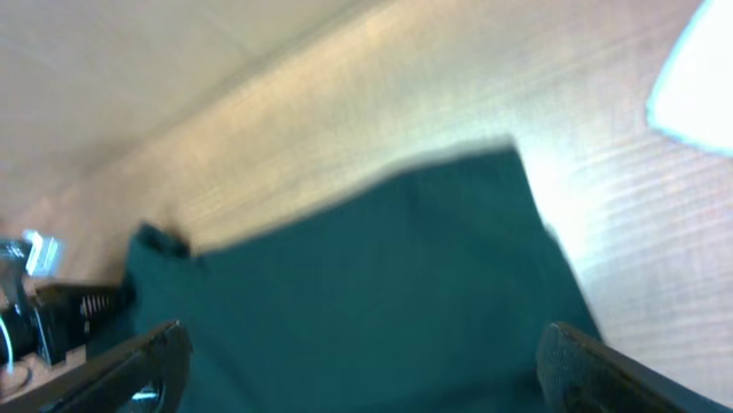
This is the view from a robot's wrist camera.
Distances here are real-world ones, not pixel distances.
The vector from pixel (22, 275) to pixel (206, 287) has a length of 17.5cm.
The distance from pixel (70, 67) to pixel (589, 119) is 51.4cm.
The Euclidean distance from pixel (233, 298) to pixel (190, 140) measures 22.2cm.
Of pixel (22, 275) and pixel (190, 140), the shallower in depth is pixel (22, 275).
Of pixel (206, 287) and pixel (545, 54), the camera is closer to pixel (545, 54).
